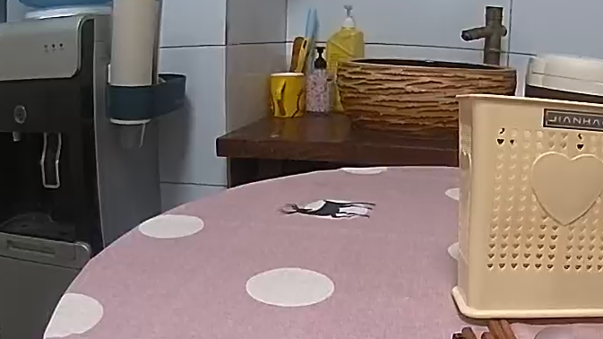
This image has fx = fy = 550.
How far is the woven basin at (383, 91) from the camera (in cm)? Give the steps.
Actual size: about 13.9 cm
Edge pixels: (423, 133), (428, 61)
Size in pixels = sqrt((428 - 423)^2 + (133 - 61)^2) = 72 px
Distance = focal length * actual size / size in pixels = 550 * 13.9 / 72 = 106.2 cm
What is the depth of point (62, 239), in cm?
92.2
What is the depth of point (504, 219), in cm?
36.8
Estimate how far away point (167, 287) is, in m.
0.42
